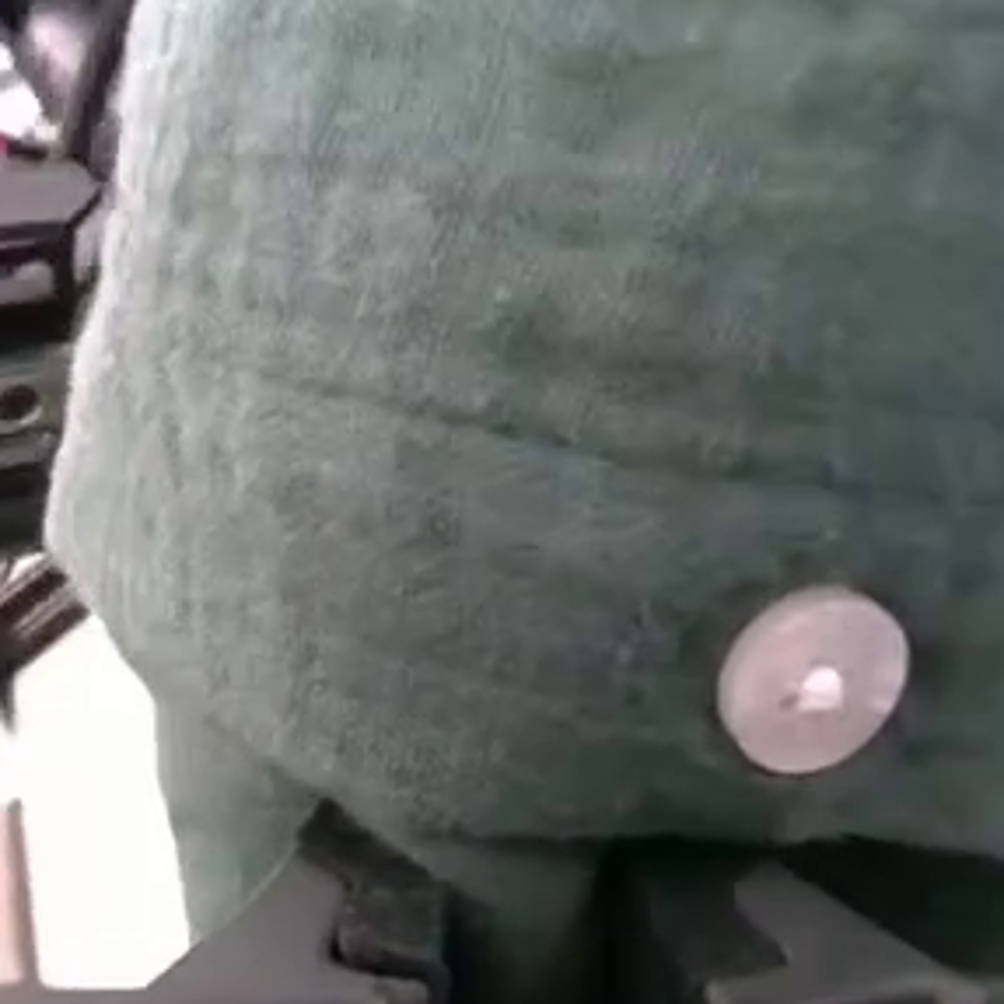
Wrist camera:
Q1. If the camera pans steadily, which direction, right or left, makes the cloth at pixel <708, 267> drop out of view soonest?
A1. left

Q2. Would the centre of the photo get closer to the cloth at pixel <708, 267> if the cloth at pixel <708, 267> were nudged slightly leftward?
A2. yes

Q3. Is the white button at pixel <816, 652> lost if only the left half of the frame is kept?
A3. yes

